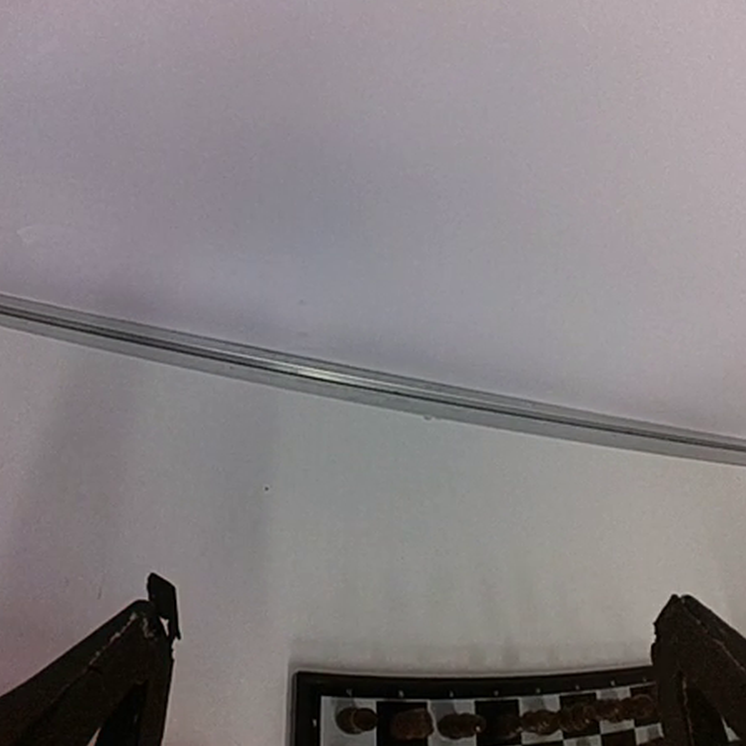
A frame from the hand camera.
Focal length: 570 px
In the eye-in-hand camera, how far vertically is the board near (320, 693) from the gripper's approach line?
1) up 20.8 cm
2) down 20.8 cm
2
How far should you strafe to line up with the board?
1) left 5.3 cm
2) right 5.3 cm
1
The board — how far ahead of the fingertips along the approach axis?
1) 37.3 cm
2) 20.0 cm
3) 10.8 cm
3
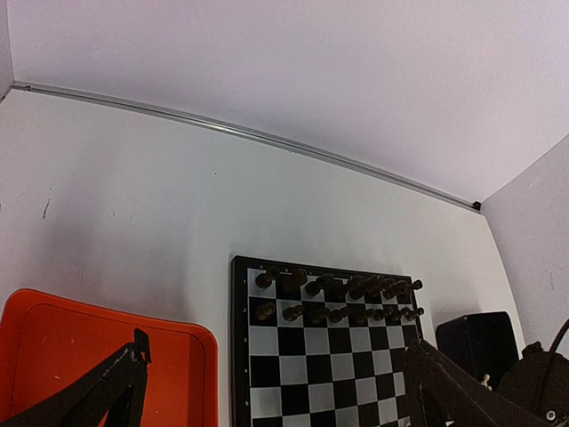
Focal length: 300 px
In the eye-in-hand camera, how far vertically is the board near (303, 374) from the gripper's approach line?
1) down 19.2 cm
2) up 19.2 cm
1
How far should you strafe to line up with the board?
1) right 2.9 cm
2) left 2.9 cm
1
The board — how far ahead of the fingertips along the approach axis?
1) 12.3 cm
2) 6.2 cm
1
